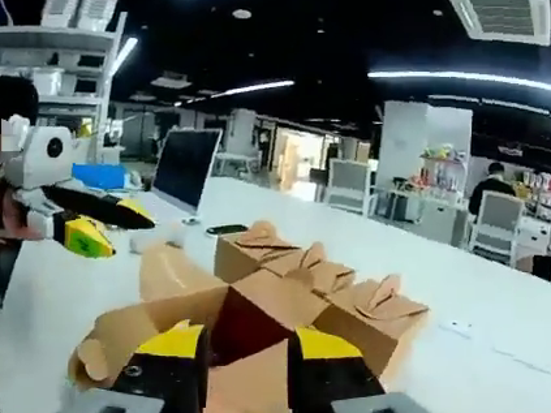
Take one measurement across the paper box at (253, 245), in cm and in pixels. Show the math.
True span ~ 10.7 cm
Edges: (215, 265), (277, 234)
Apparent span = sqrt((277 - 215)**2 + (265 - 234)**2) = 69 px
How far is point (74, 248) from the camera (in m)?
0.20
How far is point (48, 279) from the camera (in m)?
0.33
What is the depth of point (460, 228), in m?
2.38
